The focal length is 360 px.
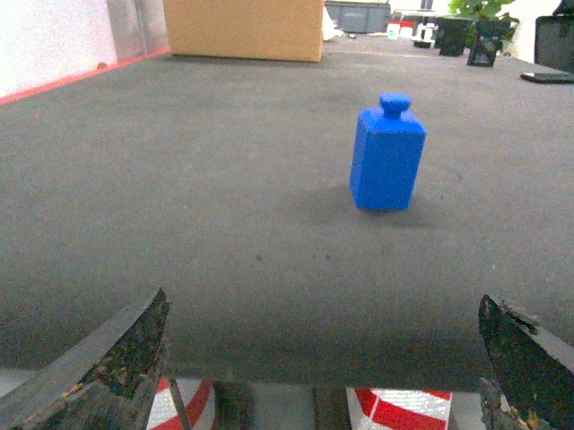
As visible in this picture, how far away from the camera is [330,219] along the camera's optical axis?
0.29 metres

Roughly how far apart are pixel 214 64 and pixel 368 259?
871 millimetres

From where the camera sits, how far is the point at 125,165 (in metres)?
0.37

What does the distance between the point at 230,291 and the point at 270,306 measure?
0.03 meters

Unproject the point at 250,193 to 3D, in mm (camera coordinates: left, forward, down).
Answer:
(40, 325, -27)

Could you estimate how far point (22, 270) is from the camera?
234mm

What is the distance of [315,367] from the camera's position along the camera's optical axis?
0.21m

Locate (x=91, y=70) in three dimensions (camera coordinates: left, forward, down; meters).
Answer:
(0.481, 0.849, -0.365)

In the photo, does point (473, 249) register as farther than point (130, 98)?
No

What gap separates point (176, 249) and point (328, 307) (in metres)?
0.11

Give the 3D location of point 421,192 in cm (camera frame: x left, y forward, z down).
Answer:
(-11.7, 33.8, -3.0)

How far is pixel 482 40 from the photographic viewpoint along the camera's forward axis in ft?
3.74

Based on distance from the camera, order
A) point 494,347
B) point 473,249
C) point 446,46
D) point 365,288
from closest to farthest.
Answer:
point 494,347 < point 365,288 < point 473,249 < point 446,46

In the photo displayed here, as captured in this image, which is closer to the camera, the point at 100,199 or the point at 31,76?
the point at 100,199

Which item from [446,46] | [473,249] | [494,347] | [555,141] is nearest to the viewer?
[494,347]

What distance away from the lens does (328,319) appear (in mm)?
215

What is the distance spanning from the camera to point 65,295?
0.22 m

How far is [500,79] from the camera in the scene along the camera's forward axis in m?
0.95

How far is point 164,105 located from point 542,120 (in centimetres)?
62.3

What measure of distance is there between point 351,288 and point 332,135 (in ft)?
0.98

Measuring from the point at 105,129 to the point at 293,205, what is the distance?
1.030ft

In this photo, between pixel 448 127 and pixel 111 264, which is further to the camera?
pixel 448 127

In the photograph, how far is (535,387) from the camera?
0.08 meters
